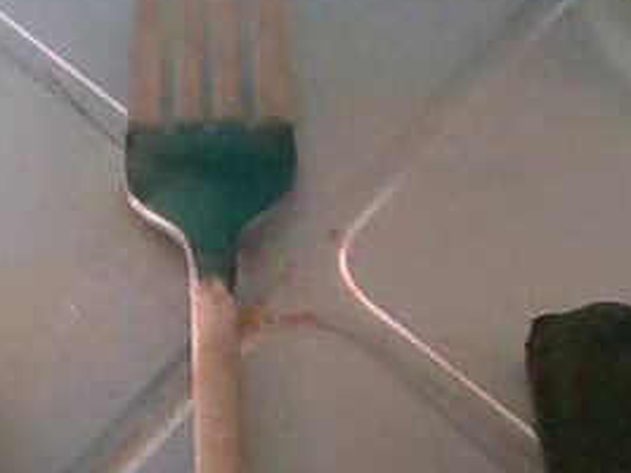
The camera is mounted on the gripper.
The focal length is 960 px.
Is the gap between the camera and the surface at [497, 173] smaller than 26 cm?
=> Yes.
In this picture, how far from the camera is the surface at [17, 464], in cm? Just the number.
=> 9.9
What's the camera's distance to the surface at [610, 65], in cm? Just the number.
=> 14.7
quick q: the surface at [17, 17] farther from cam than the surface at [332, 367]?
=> Yes.
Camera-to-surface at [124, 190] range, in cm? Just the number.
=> 12.6
